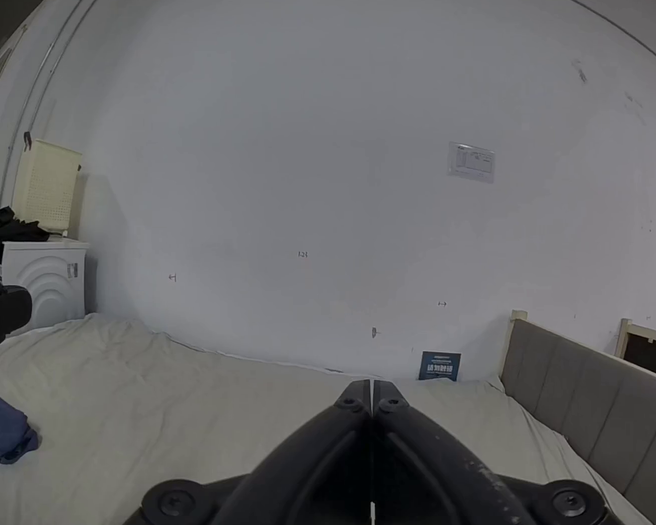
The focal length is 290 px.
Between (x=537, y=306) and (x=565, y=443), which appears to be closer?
(x=565, y=443)

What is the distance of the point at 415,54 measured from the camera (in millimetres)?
1113

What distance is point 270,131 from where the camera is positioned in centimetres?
121.4

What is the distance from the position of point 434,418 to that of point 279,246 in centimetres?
89.5

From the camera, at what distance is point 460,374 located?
112.1 cm

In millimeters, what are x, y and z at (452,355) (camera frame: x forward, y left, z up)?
(1126, -537, -414)

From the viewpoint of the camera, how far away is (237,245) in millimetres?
1242

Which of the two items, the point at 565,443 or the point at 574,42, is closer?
the point at 565,443

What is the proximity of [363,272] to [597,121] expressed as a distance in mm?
1613

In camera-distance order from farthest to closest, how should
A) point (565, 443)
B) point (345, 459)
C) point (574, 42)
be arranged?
point (574, 42), point (565, 443), point (345, 459)

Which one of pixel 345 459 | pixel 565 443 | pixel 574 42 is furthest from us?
pixel 574 42

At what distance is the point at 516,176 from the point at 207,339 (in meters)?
1.64

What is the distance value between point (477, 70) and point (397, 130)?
1.884 ft

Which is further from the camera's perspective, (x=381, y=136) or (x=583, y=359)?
(x=381, y=136)

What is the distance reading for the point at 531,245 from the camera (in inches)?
42.08

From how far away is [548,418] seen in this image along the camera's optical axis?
0.60 m

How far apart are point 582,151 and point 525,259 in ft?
2.40

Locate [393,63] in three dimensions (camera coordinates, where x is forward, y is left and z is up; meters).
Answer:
(1.129, -0.279, 0.957)

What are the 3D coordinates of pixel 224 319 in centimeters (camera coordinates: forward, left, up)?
(125.4, 47.9, -25.7)

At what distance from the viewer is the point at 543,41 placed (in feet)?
3.28

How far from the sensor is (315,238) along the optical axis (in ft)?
3.92

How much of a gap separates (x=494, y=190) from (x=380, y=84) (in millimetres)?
723

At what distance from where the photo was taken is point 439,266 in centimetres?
113.1
